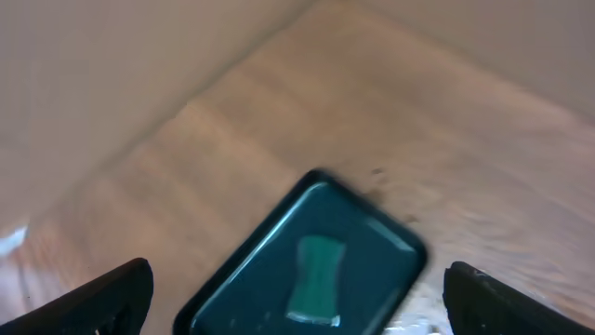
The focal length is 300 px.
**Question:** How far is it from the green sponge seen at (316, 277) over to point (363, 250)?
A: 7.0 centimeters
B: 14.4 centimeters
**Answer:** A

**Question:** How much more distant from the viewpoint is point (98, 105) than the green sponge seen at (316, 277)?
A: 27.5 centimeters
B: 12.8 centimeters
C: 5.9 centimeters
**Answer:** C

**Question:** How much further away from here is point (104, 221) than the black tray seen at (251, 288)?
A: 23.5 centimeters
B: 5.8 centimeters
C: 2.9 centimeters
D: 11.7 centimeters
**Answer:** B

